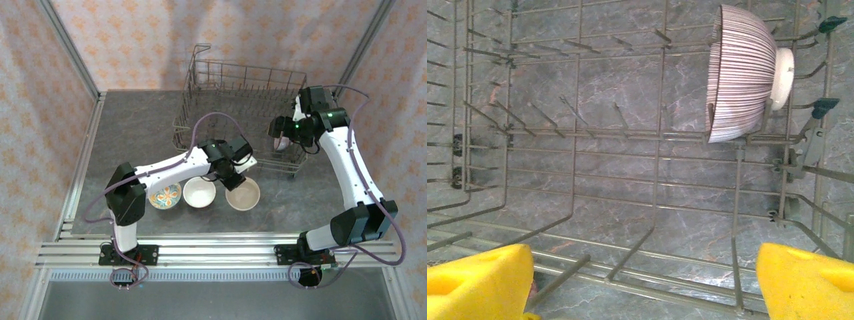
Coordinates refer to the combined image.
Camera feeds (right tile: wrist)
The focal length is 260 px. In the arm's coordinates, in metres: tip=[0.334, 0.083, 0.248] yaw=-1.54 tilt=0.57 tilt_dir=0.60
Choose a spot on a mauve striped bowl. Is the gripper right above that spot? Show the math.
Mauve striped bowl: pixel (741, 73)
Going straight down, the gripper lands at: (706, 190)
Gap right in the image ~ 0.036 m
Gap up in the image ~ 0.092 m
Image right, in the arm's axes = (cos(yaw), sin(yaw)) = (cos(-1.54), sin(-1.54)) = (0.031, -1.000)
Image up, in the arm's axes = (-sin(yaw), cos(yaw)) = (1.000, 0.031)
Move = gap right * image right + gap up * image up = 0.036 * (0.031, -1.000) + 0.092 * (1.000, 0.031) = (0.093, -0.033) m
Target = tip + move = (0.334, 0.083) + (0.093, -0.033) = (0.427, 0.050) m
Distance to move = sqrt(0.093**2 + (-0.033)**2) = 0.099 m
Lined up (within 0.02 m)? 0.099 >= 0.02, so no
